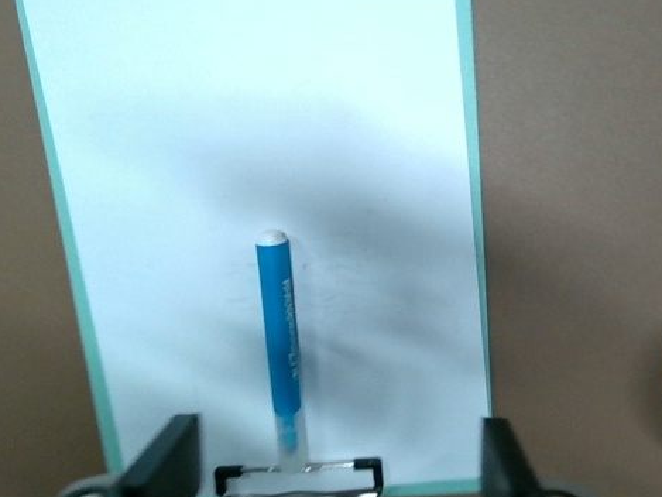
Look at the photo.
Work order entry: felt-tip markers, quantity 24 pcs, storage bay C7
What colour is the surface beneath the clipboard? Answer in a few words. Plain brown
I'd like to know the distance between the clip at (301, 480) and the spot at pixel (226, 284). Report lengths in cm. 12.0 cm
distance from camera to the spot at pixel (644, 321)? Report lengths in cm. 27.6 cm
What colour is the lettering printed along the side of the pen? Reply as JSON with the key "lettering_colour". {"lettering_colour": "white"}
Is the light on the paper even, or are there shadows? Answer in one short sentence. The light is uneven, with soft, blurry shadows across the paper.
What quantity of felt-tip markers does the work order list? 24 pcs
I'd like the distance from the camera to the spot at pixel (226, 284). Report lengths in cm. 29.8 cm
